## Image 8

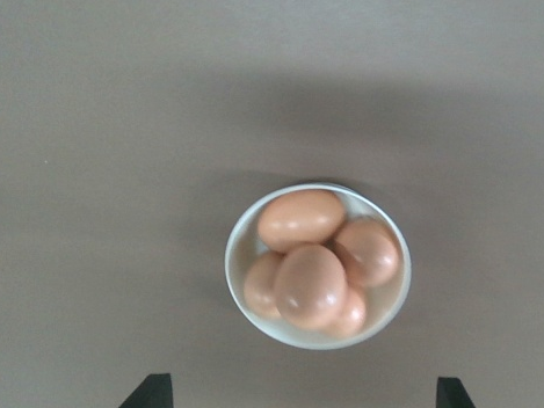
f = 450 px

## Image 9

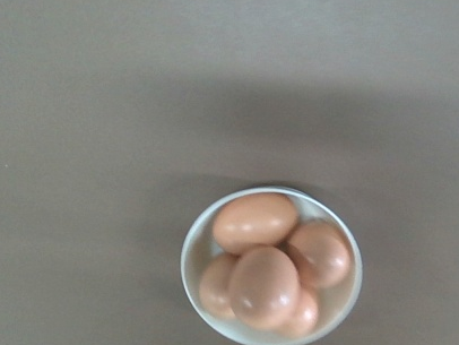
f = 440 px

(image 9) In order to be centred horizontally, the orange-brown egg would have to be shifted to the left.
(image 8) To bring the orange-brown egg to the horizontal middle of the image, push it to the left.
